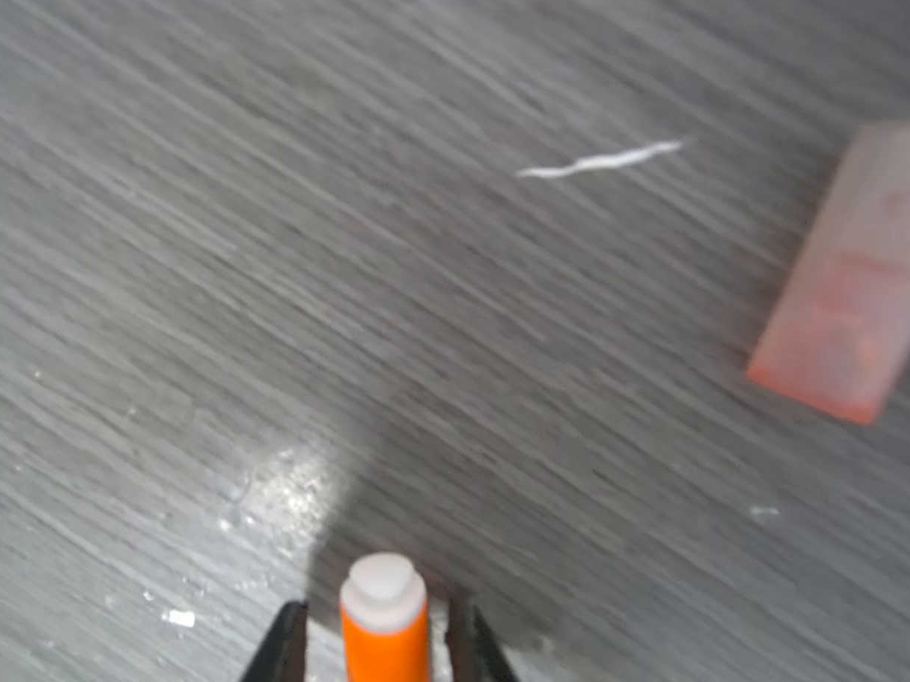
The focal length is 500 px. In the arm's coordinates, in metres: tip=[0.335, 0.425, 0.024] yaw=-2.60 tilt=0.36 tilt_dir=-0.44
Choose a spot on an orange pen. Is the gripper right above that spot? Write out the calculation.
Orange pen: pixel (387, 679)
Spot straight below the gripper: (377, 625)
Offset right in the picture ≈ 0.004 m
Offset up in the picture ≈ -0.003 m
Picture right, in the arm's axes = (cos(yaw), sin(yaw)) = (cos(-2.60), sin(-2.60)) = (-0.857, -0.516)
Picture up, in the arm's axes = (-sin(yaw), cos(yaw)) = (0.516, -0.857)
Move = offset right × picture right + offset up × picture up = 0.004 × (-0.857, -0.516) + (-0.003) × (0.516, -0.857) = (-0.005, 0.001) m
Goal = tip + move = (0.335, 0.425) + (-0.005, 0.001) = (0.330, 0.426) m
Length of the move = √((-0.005)² + 0.001²) = 0.005 m
Lined up (within 0.02 m)? 0.005 < 0.02, so yes
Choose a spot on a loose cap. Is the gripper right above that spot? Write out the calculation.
Loose cap: pixel (889, 268)
Spot straight below the gripper: (377, 625)
Offset right in the picture ≈ 0.068 m
Offset up in the picture ≈ 0.063 m
Picture right, in the arm's axes = (cos(yaw), sin(yaw)) = (cos(-2.60), sin(-2.60)) = (-0.857, -0.516)
Picture up, in the arm's axes = (-sin(yaw), cos(yaw)) = (0.516, -0.857)
Move = offset right × picture right + offset up × picture up = 0.068 × (-0.857, -0.516) + 0.063 × (0.516, -0.857) = (-0.026, -0.089) m
Goal = tip + move = (0.335, 0.425) + (-0.026, -0.089) = (0.309, 0.336) m
Length of the move = √((-0.026)² + (-0.089)²) = 0.093 m
Lined up (within 0.02 m)? 0.093 ≥ 0.02, so no
